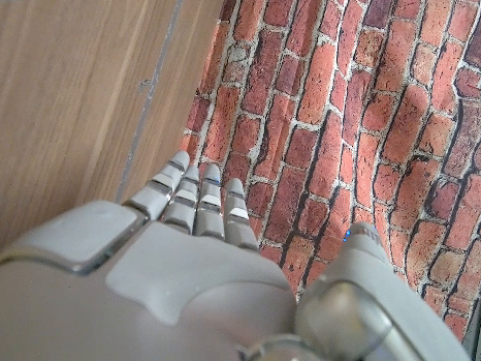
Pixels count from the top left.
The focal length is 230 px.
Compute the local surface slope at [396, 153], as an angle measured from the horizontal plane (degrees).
65 deg
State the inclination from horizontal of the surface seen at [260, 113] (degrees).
80 deg
